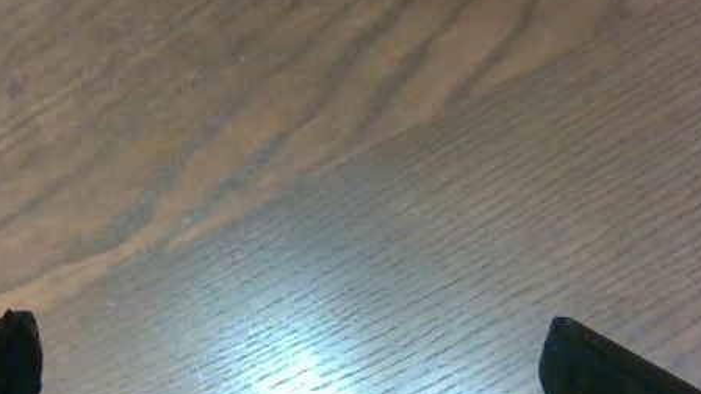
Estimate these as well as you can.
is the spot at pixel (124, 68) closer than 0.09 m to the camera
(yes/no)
no

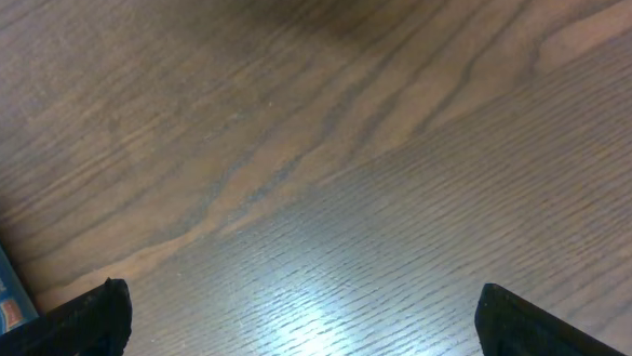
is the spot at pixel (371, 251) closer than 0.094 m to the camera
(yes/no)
no

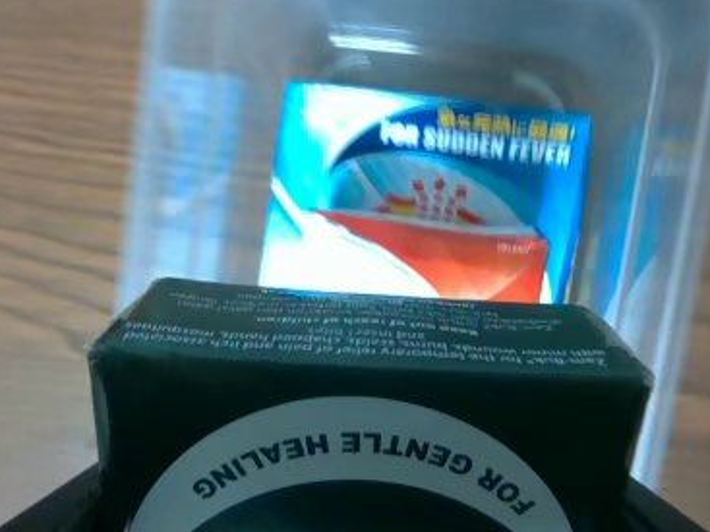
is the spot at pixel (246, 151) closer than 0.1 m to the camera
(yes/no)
no

